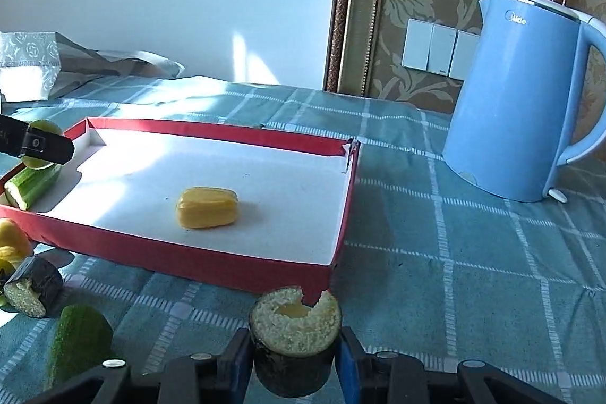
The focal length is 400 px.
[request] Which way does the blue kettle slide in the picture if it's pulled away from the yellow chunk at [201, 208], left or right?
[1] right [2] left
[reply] [1] right
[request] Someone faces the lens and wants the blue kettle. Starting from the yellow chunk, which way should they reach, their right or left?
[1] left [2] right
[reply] [1] left
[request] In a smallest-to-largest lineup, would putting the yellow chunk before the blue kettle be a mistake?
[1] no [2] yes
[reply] [1] no
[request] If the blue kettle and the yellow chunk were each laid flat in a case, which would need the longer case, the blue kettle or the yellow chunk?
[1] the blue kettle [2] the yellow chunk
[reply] [1] the blue kettle
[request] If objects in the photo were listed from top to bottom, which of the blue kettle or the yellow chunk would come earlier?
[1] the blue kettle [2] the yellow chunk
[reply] [1] the blue kettle
